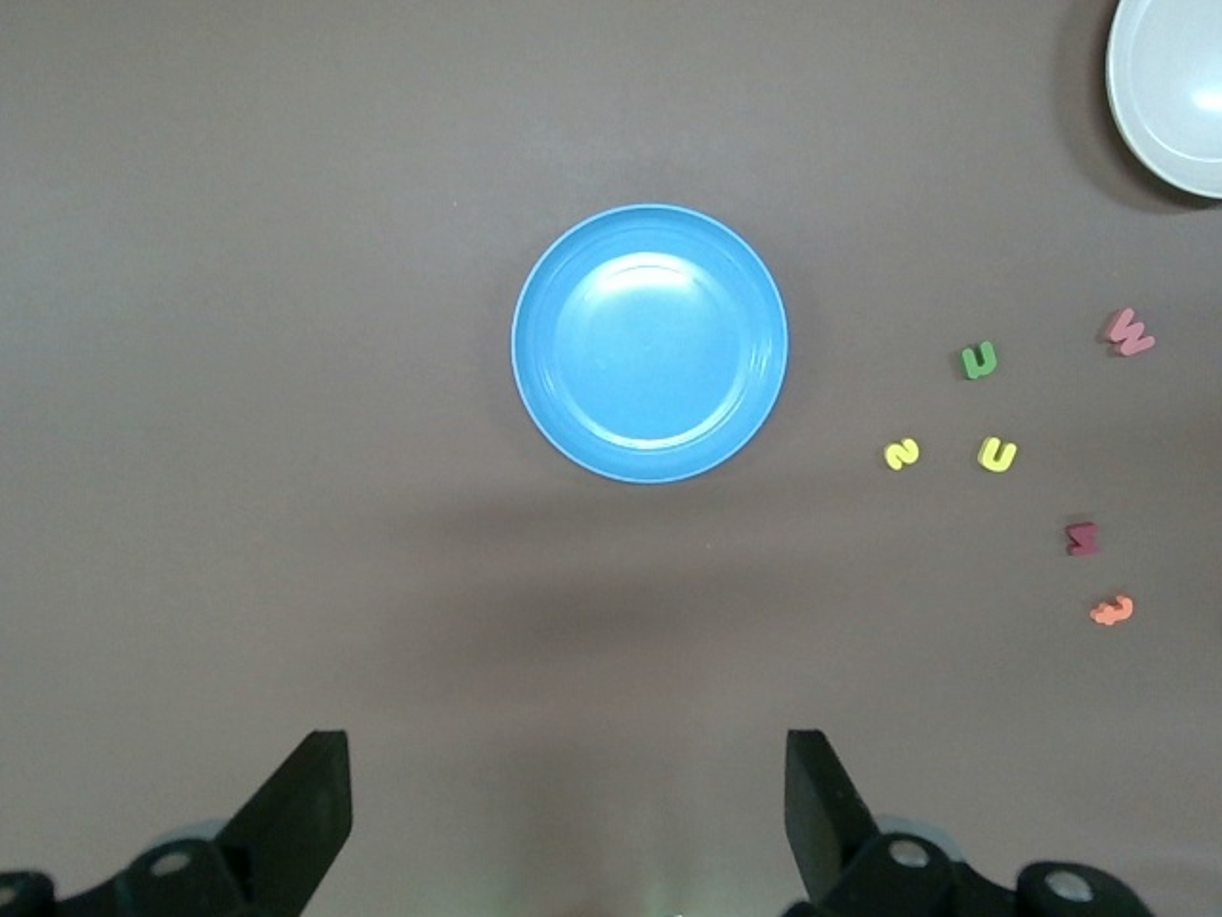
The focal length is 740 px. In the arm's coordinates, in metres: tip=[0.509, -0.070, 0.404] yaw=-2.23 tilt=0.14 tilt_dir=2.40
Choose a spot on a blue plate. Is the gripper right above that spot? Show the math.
Blue plate: pixel (652, 339)
Going straight down, the gripper lands at: (609, 429)
Gap right in the image ≈ 0.033 m
Gap up in the image ≈ 0.066 m
Image right, in the arm's axes = (cos(yaw), sin(yaw)) = (cos(-2.23), sin(-2.23)) = (-0.612, -0.790)
Image up, in the arm's axes = (-sin(yaw), cos(yaw)) = (0.790, -0.612)
Move = gap right * image right + gap up * image up = 0.033 * (-0.612, -0.790) + 0.066 * (0.790, -0.612) = (0.032, -0.066) m
New position = tip + move = (0.509, -0.070) + (0.032, -0.066) = (0.541, -0.136) m
Length of the move = sqrt(0.032^2 + (-0.066)^2) = 0.073 m
Lined up (within 0.02 m)? 0.073 >= 0.02, so no
